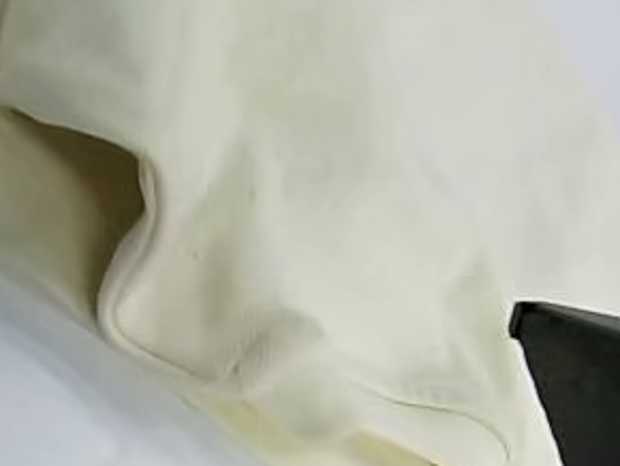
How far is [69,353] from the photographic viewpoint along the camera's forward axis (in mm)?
107

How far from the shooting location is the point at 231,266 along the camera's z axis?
11.3cm

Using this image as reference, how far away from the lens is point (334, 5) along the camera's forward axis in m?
0.17

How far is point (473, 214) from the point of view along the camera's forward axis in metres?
0.23

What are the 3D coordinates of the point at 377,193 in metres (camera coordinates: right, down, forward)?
(0.017, -0.010, 0.179)

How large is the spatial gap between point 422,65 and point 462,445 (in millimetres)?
115

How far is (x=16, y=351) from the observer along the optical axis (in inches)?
3.96

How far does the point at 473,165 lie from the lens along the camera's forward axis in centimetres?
23.3

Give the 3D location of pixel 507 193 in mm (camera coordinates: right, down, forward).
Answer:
(70, -14, 252)

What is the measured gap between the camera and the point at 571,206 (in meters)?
0.30

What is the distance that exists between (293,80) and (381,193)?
0.04 meters

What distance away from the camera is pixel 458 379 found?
0.20 m

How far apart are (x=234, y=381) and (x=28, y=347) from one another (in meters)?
0.04

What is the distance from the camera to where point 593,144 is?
33.5 cm

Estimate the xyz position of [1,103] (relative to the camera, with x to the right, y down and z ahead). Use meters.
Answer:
(-0.050, -0.021, 0.100)
